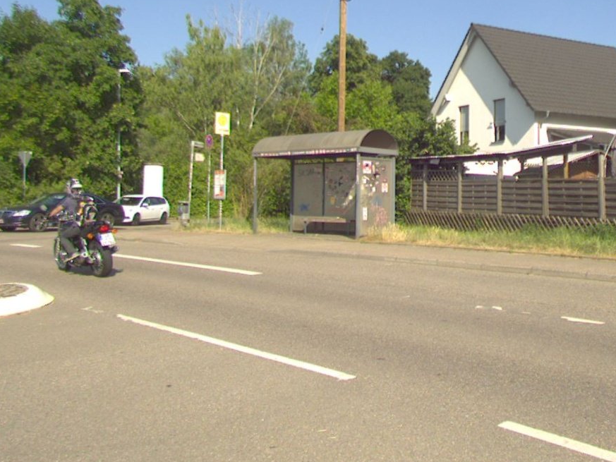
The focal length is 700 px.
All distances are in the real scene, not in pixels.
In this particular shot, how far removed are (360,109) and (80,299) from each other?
76.7 ft

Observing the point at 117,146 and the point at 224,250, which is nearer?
the point at 224,250

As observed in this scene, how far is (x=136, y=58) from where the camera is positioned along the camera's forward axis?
4115cm

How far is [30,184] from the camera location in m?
36.6

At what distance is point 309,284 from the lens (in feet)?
37.0

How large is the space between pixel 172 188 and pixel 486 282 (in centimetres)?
3817

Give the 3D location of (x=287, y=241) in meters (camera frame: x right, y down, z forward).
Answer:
(-0.47, 0.26, 18.71)

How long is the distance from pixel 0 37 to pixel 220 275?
32.3m

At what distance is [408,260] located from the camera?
13.5 meters

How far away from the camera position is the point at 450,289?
10.2 metres

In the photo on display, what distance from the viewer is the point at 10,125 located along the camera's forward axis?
38.3m

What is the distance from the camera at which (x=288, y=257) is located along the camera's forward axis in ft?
51.9

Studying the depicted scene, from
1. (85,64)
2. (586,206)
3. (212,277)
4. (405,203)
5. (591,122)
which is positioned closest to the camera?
(212,277)

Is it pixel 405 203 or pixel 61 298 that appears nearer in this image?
pixel 61 298

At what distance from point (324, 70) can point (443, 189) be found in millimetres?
59777

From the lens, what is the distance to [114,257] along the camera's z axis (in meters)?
11.7

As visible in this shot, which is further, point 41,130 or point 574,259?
point 41,130

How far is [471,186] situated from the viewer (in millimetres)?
19516

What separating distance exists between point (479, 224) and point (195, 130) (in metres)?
46.9

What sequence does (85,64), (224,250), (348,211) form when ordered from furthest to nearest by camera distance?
1. (85,64)
2. (348,211)
3. (224,250)

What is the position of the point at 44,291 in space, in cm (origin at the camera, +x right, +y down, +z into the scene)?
(-378, 83, 1127)

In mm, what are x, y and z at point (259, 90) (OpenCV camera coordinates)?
(-4137, -12028, 62927)

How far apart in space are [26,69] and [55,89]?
5.31ft
